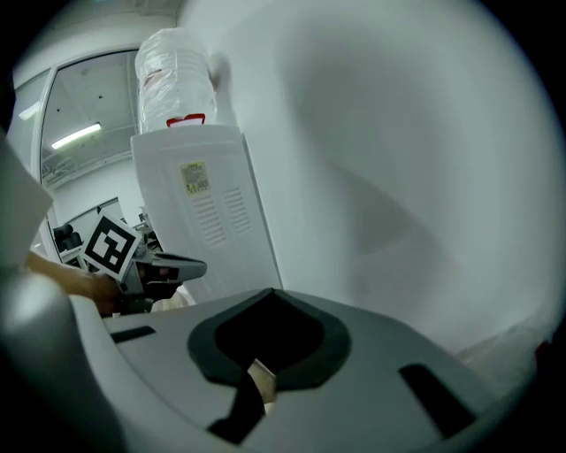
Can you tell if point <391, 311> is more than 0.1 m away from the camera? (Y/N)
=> Y.
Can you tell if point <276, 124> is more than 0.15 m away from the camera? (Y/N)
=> Y.
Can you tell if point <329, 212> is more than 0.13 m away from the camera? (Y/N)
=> Y.
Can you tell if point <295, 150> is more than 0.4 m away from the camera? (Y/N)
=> N.
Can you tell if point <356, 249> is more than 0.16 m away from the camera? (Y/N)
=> Y.
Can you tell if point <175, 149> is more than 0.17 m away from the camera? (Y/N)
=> Y.
